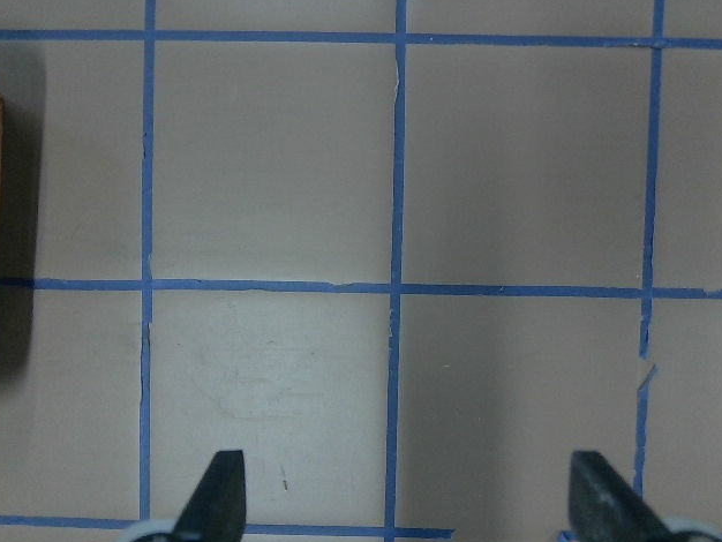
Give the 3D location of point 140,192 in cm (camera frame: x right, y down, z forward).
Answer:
(-21.3, -7.6, 51.7)

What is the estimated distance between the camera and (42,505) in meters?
0.53

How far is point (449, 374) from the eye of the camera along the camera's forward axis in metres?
0.52

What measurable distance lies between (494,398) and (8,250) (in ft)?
1.62

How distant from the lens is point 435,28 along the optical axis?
509 mm

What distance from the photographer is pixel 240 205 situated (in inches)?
20.34

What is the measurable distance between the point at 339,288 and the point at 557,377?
228 mm

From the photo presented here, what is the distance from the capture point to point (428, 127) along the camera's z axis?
0.51 m

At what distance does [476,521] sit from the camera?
0.52 meters

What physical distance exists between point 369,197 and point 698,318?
0.34m

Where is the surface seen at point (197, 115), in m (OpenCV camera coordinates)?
(-0.157, -0.149, 0.514)

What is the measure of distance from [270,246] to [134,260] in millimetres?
133

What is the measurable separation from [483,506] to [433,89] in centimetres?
40.8

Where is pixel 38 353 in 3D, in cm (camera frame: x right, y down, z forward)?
(-31.6, 8.1, 52.3)

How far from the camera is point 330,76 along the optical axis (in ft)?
1.68

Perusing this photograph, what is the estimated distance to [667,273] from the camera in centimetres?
51.4

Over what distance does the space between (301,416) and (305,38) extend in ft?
1.20

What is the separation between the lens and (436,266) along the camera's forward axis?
51.6 centimetres
